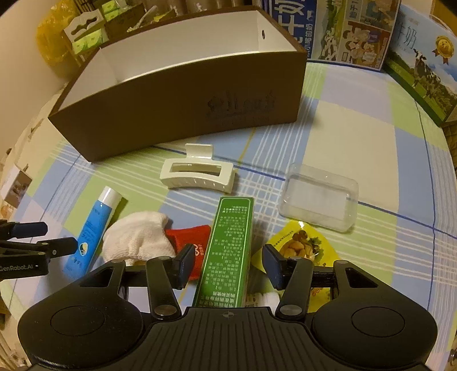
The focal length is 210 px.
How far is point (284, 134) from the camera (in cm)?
28.0
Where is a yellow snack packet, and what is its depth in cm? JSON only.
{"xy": [297, 240], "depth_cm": 20.5}
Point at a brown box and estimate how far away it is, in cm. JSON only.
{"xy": [205, 72], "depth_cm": 20.0}
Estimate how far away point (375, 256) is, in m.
0.193
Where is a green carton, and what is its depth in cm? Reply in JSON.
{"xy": [221, 287], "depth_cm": 12.7}
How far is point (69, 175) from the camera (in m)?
0.299
